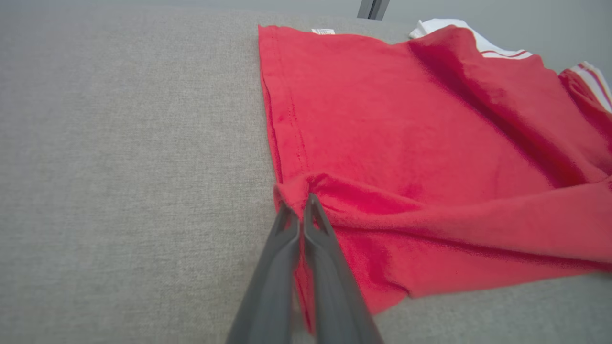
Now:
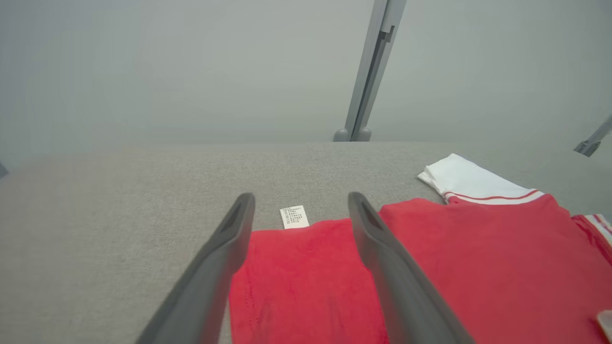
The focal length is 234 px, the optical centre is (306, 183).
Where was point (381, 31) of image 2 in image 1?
out of view
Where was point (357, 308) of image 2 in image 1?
[365, 157]
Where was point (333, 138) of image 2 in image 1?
hidden
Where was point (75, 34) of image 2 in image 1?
out of view
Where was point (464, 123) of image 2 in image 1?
[491, 30]
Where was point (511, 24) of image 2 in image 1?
out of view
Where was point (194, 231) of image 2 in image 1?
[169, 74]
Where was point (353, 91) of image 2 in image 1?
out of view
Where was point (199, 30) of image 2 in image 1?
out of view
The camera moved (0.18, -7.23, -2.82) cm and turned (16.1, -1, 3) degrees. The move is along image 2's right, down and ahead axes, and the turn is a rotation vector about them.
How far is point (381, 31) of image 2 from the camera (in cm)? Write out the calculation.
Same point in image 1: out of view, so can't triangulate
Estimated depth ≈ 53.9 cm
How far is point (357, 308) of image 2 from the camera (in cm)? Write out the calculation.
Same point in image 1: (365, 157)
Lens distortion: small
Without the rotation = (365, 157) rotated by (-16.1, 1, -3) degrees = (370, 220)
Parallax in y = 220 - 308 = -88 px
Pixels from centre = 220 - 183 = 37 px
Depth = (focal length × move down - pixels from centre × move ahead) / parallax = (234 × (-7.23) - 37 × (-2.82)) / (-88) = (-1691.82 - (-104.34)) / (-88) = -1587.48 / (-88) = 18.0 cm
